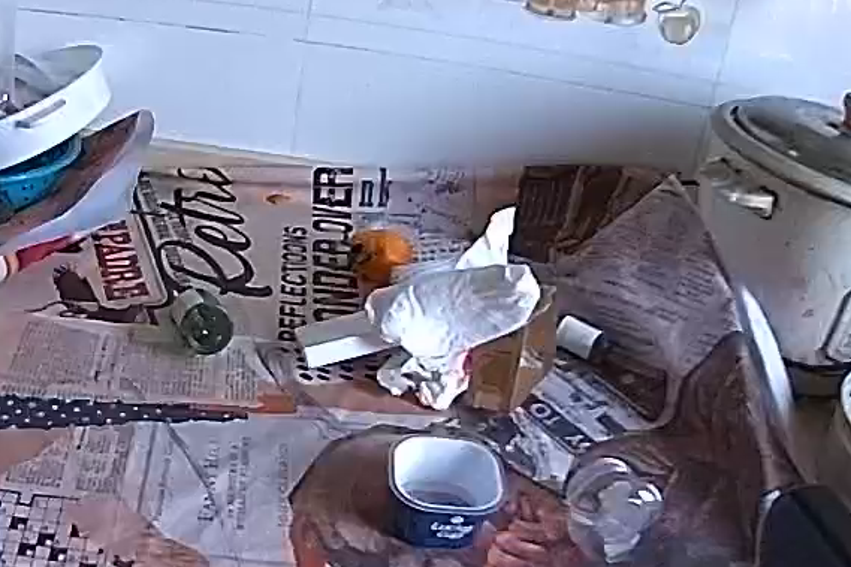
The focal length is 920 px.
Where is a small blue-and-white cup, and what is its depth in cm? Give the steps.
Pixel: (441, 491)
Opposite edges: (391, 492), (506, 492)
Span in the image = 506 − 391 = 115 px
Real span ≈ 7.2 cm
Distance = focal length × real span / span in the image = 920 × 7.2 / 115 = 57.6 cm
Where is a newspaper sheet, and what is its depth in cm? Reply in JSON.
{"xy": [226, 464], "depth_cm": 59.4}
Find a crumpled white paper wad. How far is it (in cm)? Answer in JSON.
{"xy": [452, 316], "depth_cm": 67.5}
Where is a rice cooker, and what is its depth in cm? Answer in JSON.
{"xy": [832, 225], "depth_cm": 68.0}
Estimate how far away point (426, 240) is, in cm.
93.8
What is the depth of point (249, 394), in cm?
66.8
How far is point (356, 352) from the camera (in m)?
0.70
